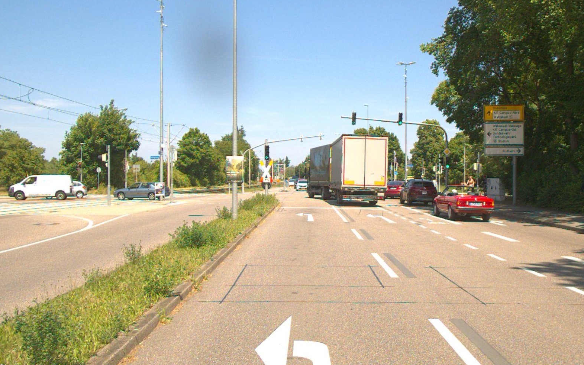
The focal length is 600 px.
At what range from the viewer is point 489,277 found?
9.65 meters

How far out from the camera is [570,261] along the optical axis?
455 inches

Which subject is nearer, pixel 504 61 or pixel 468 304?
pixel 468 304

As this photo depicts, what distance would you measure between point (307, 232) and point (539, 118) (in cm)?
2187

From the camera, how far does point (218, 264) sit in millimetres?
10558

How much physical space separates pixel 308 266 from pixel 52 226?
41.1 ft

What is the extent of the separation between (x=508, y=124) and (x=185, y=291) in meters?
29.6

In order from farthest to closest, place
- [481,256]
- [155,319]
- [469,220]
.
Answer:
[469,220] > [481,256] > [155,319]

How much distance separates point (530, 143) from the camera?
34297 millimetres

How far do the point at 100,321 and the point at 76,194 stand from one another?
155 ft

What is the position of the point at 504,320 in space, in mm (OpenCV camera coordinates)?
(2306, 1435, 6417)

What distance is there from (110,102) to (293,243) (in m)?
64.8

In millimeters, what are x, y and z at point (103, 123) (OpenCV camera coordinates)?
(-22014, -6596, 71359)

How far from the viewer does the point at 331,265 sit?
35.3 ft

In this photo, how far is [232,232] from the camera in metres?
15.0

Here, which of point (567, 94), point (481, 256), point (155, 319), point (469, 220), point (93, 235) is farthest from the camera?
point (567, 94)

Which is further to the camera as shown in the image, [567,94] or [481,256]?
[567,94]

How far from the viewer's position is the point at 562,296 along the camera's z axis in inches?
314

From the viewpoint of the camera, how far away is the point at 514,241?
15289 mm

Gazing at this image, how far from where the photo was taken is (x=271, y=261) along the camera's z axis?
11.3m

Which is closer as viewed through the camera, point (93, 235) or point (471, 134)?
point (93, 235)

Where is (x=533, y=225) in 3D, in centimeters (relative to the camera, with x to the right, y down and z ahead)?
(864, 147, 2105)

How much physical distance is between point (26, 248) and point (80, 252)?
2.05 meters
